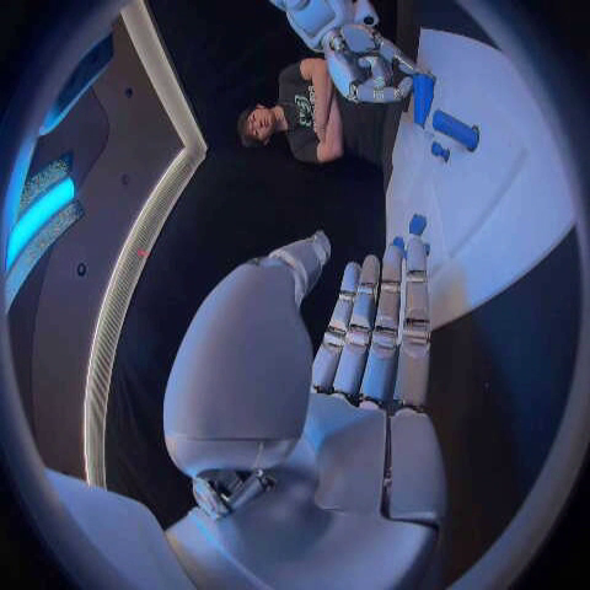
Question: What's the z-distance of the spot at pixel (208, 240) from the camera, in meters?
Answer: 1.063 meters

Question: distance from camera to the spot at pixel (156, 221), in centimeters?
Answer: 118.4 centimeters

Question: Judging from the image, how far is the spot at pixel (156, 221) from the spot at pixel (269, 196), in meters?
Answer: 1.148 meters

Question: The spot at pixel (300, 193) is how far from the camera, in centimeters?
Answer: 100.0 centimeters

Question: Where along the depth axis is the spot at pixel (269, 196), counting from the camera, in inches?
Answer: 41.0 inches

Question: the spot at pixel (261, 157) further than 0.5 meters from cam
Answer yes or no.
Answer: yes

